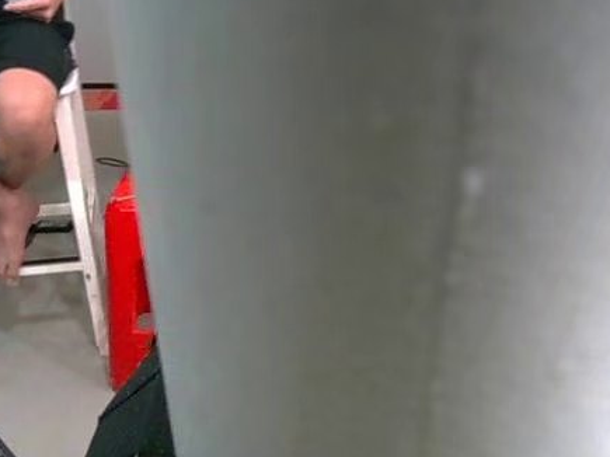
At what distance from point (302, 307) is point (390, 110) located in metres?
0.019

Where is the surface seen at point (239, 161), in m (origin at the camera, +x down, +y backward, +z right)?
(-0.006, -0.047, -0.006)

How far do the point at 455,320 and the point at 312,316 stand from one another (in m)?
0.013

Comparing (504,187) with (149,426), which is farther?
(149,426)

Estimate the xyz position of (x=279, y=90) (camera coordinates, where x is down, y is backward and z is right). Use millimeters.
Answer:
(-11, -44, -2)

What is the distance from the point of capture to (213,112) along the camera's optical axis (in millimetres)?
46

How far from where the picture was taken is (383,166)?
4.4cm

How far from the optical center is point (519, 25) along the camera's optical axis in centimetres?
4.1

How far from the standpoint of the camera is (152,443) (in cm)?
6.5

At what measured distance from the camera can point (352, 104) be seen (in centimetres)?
4.3

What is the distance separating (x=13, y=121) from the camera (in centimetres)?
112.8

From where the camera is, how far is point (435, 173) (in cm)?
4.4

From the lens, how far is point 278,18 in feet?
0.139

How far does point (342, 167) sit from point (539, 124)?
1.5 centimetres

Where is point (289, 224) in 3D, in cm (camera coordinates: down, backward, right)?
(0.0, -4.8, -0.1)

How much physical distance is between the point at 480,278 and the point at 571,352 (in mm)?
12

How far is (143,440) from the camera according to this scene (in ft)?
0.215

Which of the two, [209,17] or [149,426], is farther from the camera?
[149,426]

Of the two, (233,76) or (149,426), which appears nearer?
(233,76)
